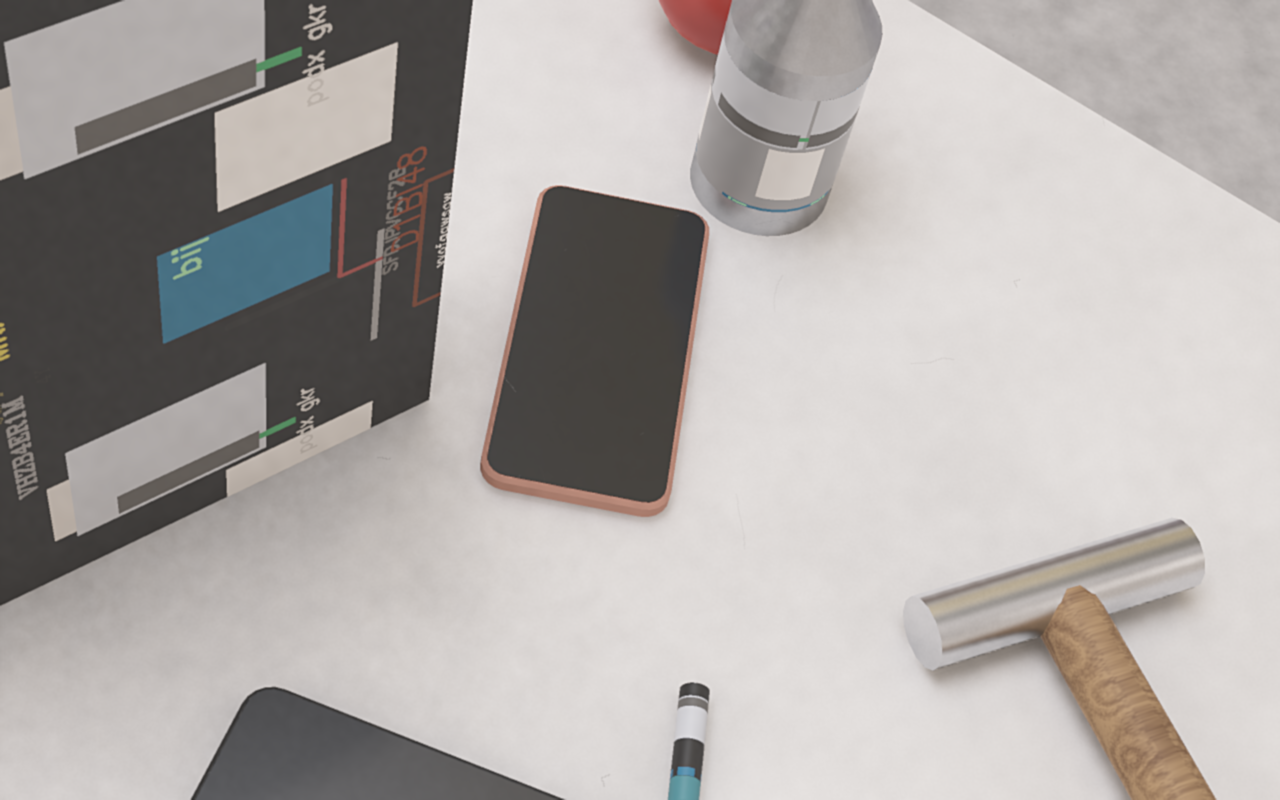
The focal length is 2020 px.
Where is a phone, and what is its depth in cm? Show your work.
Pixel: (598, 353)
Edge pixels: (508, 332), (689, 369)
Size in the image = √((689 − 508)² + (369 − 332)²) = 185 px
Actual size ≈ 7.0 cm
Distance from the camera = focal length × actual size / size in the image = 2020 × 7.0 / 185 = 76.4 cm
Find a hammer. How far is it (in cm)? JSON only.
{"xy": [1081, 639], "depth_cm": 70.4}
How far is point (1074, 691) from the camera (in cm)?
70.6
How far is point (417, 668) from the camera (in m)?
0.686
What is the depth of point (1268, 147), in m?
2.262
